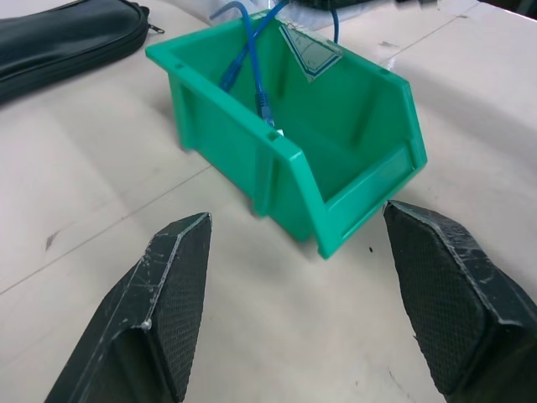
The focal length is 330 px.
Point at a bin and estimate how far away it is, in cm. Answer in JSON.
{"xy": [294, 159], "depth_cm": 16.5}
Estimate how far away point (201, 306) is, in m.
0.09
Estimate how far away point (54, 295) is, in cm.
19.2
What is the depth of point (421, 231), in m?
0.08
